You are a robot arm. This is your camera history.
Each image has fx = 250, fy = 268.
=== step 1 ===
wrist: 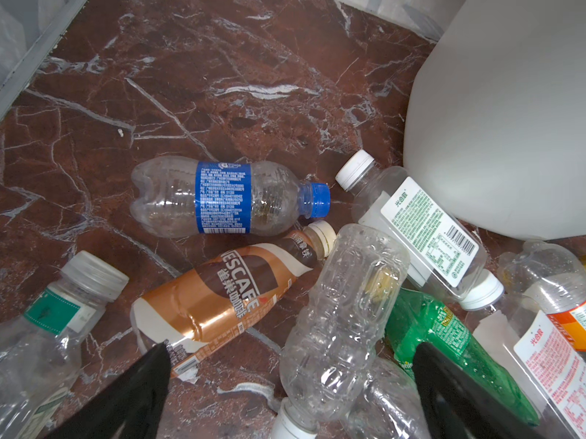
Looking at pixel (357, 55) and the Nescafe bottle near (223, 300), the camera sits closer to the Nescafe bottle near (223, 300).
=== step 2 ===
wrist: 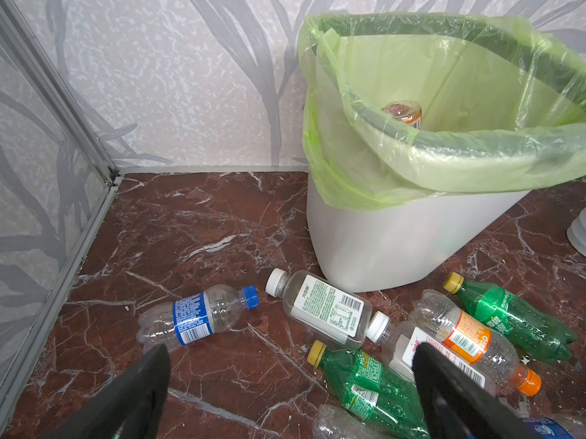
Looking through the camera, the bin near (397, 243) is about 270 mm away.
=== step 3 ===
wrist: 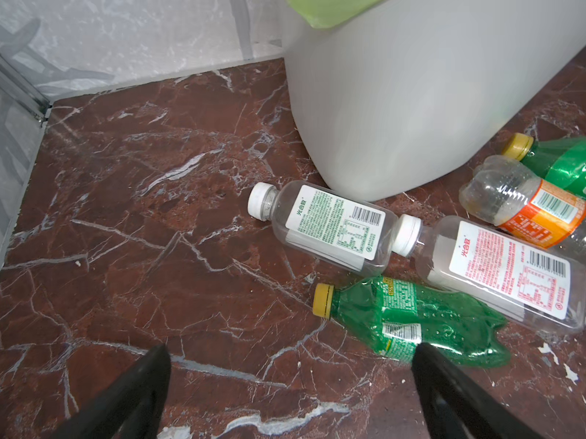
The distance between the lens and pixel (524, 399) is 220 mm.
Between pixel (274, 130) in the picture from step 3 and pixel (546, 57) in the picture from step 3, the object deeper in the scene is pixel (274, 130) in the picture from step 3.
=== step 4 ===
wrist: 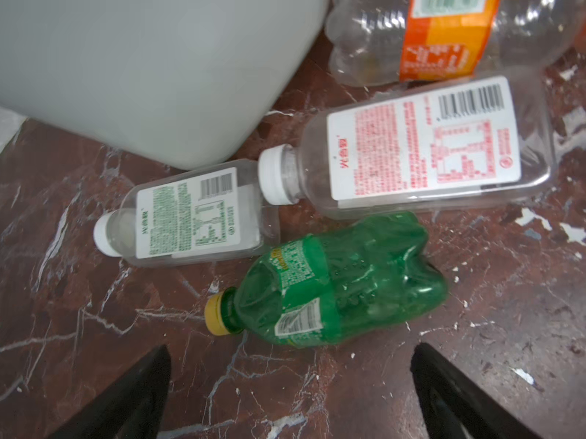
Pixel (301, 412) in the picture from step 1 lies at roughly 176 mm from the camera.
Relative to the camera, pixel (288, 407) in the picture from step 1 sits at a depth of 185 mm.
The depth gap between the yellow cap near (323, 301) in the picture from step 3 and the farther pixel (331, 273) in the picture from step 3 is 40 mm.
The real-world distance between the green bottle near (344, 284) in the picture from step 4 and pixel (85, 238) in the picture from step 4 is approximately 295 mm.
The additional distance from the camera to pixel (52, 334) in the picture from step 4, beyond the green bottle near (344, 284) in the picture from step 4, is 135 mm.
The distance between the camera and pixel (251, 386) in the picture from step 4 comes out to 195 mm.
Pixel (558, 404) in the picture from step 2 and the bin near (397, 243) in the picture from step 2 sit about 332 mm from each other.
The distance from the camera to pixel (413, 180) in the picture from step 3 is 266 mm.
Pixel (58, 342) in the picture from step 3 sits 264 mm from the camera.
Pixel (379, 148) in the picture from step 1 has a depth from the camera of 300 mm.
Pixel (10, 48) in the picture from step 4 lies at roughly 90 mm from the camera.
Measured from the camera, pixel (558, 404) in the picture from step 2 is 339 mm away.
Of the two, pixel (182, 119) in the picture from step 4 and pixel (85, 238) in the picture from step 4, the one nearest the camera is pixel (182, 119) in the picture from step 4.
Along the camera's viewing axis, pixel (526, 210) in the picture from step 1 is 206 mm out.
